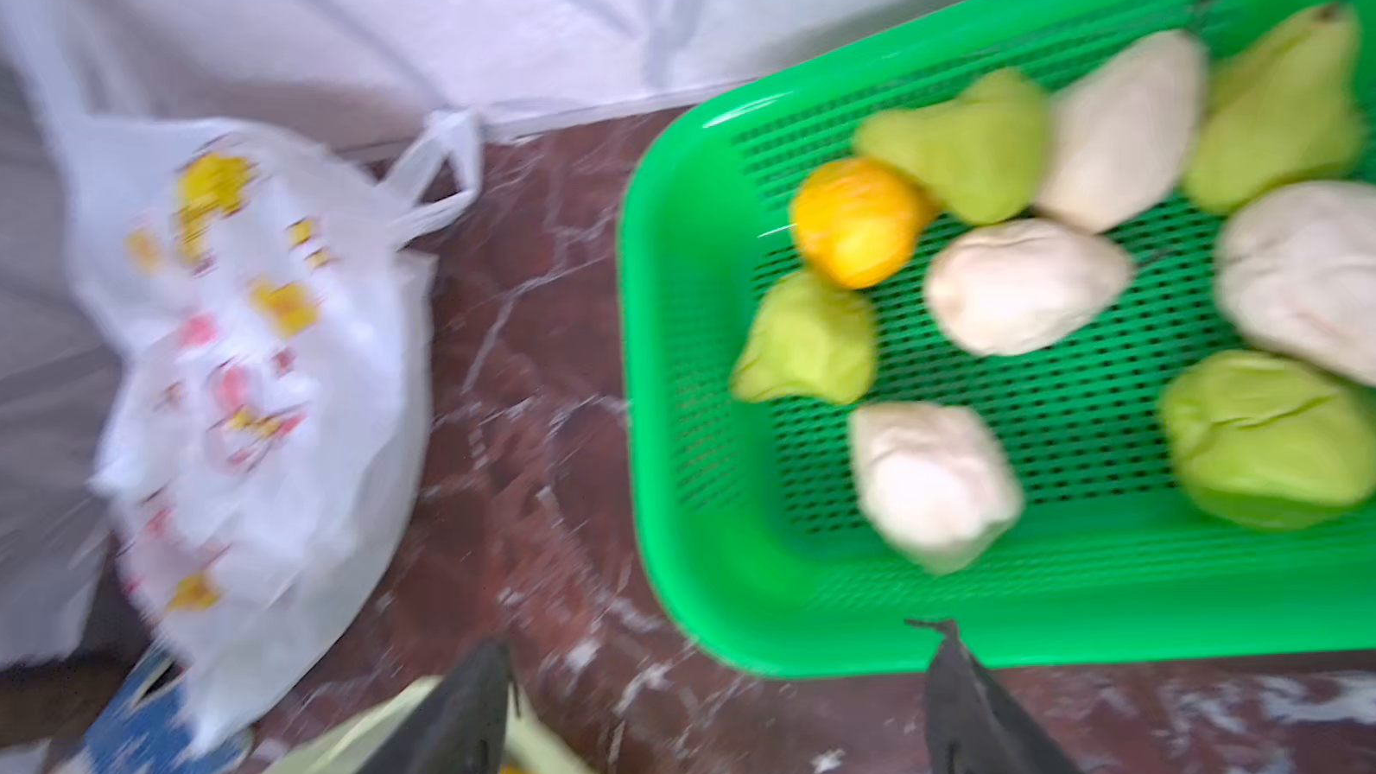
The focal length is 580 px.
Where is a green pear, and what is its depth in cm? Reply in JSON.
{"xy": [969, 146], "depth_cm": 27.2}
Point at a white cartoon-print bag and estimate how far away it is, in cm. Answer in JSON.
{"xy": [244, 275], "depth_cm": 35.3}
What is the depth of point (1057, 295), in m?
0.264
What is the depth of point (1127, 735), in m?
0.270
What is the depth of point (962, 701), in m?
0.080
